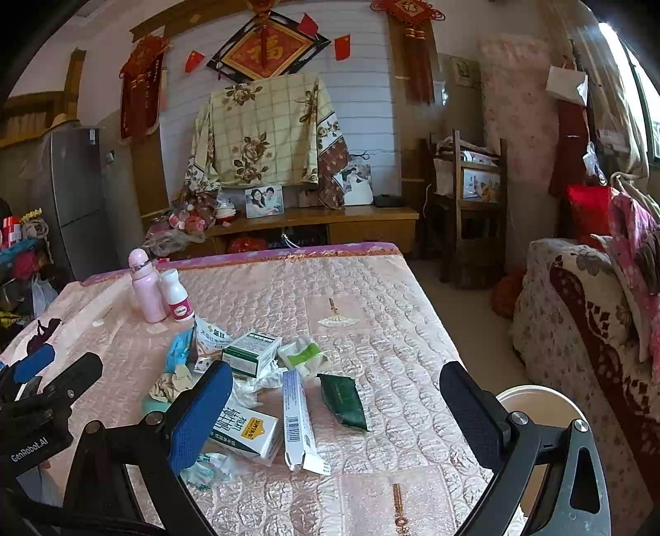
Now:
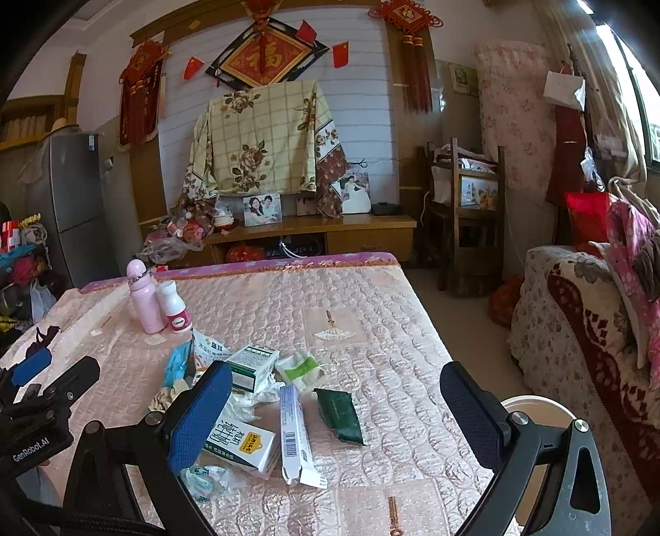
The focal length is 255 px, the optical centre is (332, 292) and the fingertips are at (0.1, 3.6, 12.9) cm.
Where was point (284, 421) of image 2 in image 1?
[287, 406]
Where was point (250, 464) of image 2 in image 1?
[252, 449]
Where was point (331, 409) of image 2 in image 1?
[334, 394]
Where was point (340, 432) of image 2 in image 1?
[344, 417]
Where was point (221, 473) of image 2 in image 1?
[223, 460]
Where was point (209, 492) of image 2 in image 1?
[210, 479]
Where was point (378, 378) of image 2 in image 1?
[381, 364]
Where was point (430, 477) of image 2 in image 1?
[435, 464]
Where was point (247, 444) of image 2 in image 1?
[249, 429]
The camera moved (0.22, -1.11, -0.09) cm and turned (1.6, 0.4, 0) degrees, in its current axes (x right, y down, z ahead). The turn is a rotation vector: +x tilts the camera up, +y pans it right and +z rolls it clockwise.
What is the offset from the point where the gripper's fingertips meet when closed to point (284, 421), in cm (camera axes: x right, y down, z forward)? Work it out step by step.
Same point in image 1: (287, 406)
Lens distortion: too large to triangulate
Estimated depth ≈ 23.9 cm
Right of the camera ≈ -5.0 cm
Down from the camera ≈ 13.5 cm
Offset = (right, down, depth) - fingertips = (-5.0, 13.5, 23.9) - (0.1, 3.6, 12.9) = (-5.1, 9.9, 11.0) cm
If I closed now, would that point be between the fingertips? no
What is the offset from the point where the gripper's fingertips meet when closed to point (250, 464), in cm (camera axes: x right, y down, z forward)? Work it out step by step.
Same point in image 1: (252, 449)
Lens distortion: too large to triangulate
Estimated depth ≈ 19.7 cm
Right of the camera ≈ -7.9 cm
Down from the camera ≈ 16.7 cm
Offset = (right, down, depth) - fingertips = (-7.9, 16.7, 19.7) - (0.1, 3.6, 12.9) = (-8.0, 13.1, 6.8) cm
If I closed now, would that point be between the fingertips? no
